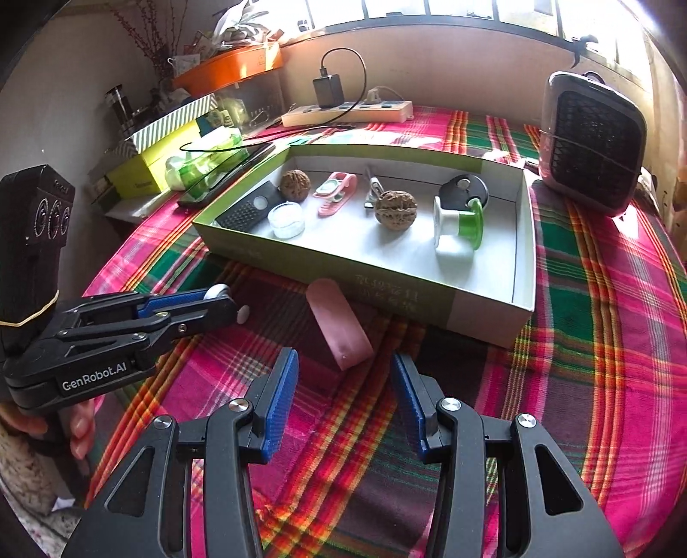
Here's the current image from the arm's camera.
- Is distance camera to the surface at [294, 435] smaller than 9 inches? (Y/N)
- Y.
- What's the z-distance of the surface at [461, 336] from the camera?
- Approximately 5.1 inches.
- Roughly how far is the surface at [295, 191] from the surface at [136, 378] in the actual scene?
- Approximately 7.6 inches.
- Verify: the surface at [187, 447] has smaller depth from the camera than the surface at [295, 191]. (Y/N)
- Y.
